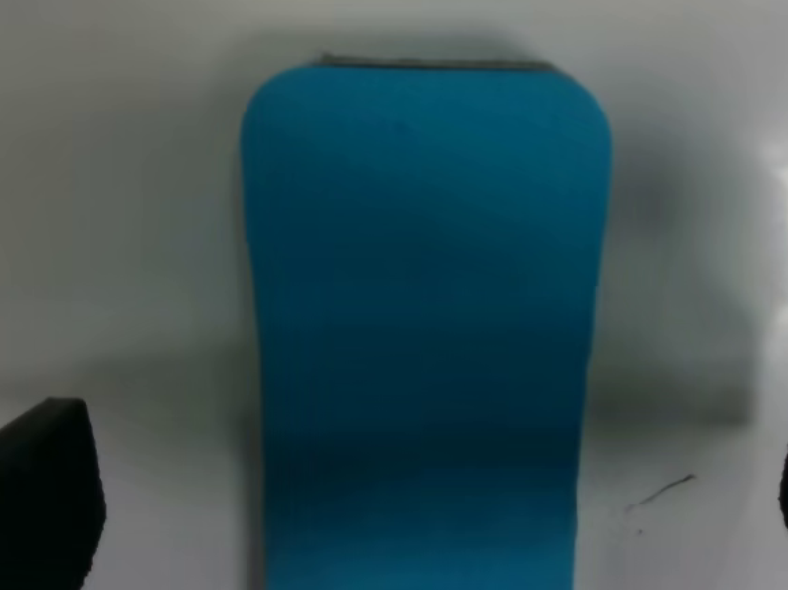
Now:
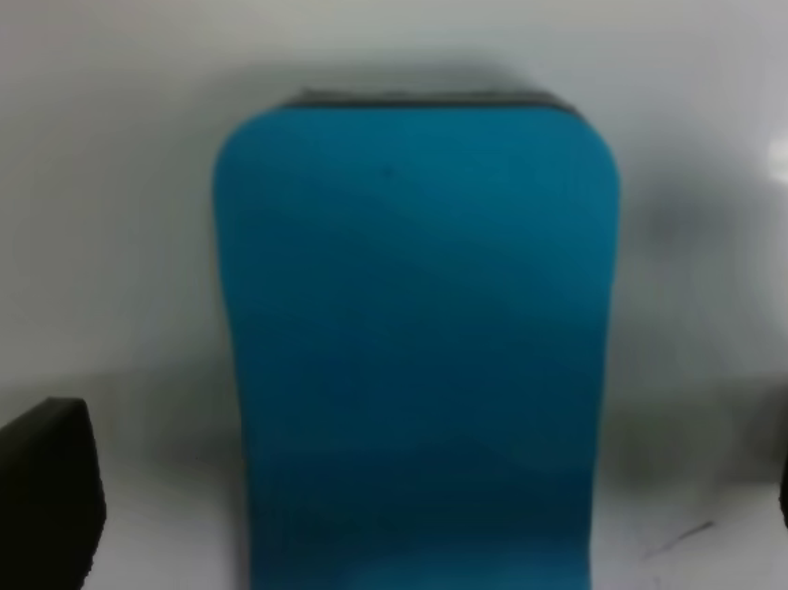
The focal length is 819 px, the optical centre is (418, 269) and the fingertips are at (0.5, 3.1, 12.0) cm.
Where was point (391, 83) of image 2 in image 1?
[404, 50]
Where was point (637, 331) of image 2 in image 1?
[619, 308]
